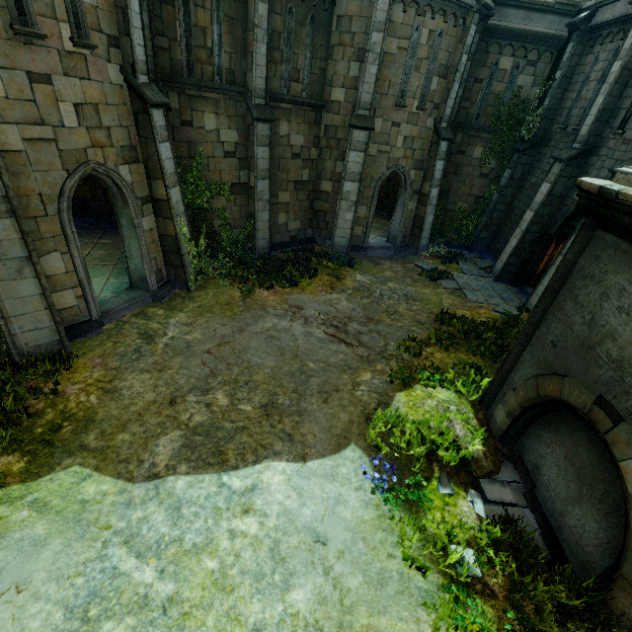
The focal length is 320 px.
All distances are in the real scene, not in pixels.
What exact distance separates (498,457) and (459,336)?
401 centimetres

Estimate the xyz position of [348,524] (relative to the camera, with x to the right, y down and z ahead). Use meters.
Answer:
(0.52, 3.30, 5.17)

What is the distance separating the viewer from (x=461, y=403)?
24.8 feet

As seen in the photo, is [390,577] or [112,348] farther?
[112,348]

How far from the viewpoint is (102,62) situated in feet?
23.6

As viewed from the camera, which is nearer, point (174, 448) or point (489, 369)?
point (174, 448)

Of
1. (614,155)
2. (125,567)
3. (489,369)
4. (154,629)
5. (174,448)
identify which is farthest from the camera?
(614,155)

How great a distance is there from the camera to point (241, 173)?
482 inches

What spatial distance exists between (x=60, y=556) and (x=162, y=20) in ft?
40.2

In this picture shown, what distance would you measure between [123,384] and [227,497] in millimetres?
3752

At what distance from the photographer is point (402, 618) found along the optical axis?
13.7 feet

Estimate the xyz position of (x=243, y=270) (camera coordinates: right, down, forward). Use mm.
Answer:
(-2529, -1581, 11314)

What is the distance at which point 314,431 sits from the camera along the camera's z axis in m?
6.66

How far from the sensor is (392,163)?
46.8ft

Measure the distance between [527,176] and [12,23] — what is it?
18292 millimetres

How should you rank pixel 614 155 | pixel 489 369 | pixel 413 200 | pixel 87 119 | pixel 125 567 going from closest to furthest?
pixel 125 567 → pixel 87 119 → pixel 489 369 → pixel 614 155 → pixel 413 200

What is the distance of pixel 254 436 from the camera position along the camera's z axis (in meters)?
6.37

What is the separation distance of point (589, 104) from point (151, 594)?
62.2 feet

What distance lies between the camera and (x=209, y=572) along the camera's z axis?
4304 millimetres

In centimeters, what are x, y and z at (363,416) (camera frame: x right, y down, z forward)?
(102, 217, 700)

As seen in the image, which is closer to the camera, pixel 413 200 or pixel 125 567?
pixel 125 567

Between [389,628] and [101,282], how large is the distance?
1153 centimetres

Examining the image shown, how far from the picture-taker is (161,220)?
9.71 m
